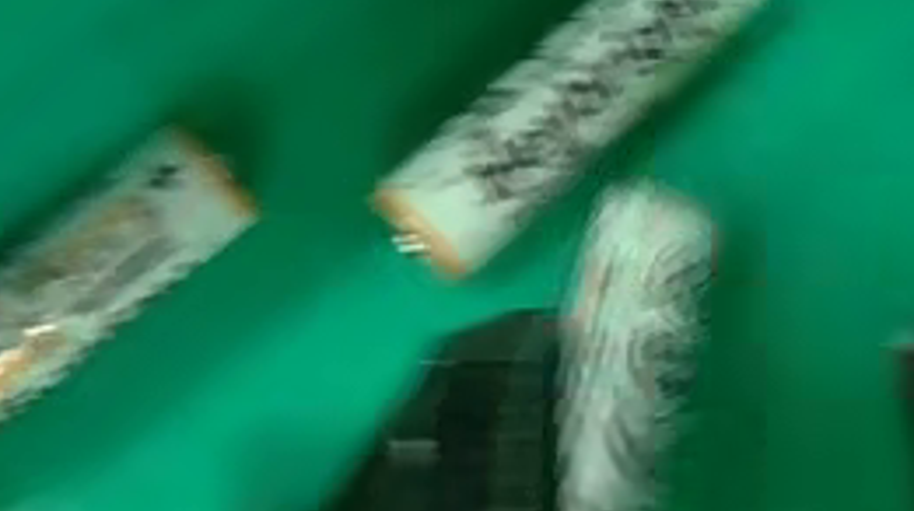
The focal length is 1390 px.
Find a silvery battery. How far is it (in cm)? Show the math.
Position in the image: (502, 159)
Edges: (537, 49), (616, 138)
Size in the image = sqrt((616 - 537)^2 + (138 - 49)^2) = 119 px
Actual size ≈ 1.3 cm
Distance from the camera = focal length * actual size / size in the image = 1390 * 1.3 / 119 = 15.2 cm
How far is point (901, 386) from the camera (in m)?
0.110
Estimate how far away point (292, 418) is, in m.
0.158
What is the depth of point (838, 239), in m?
0.162
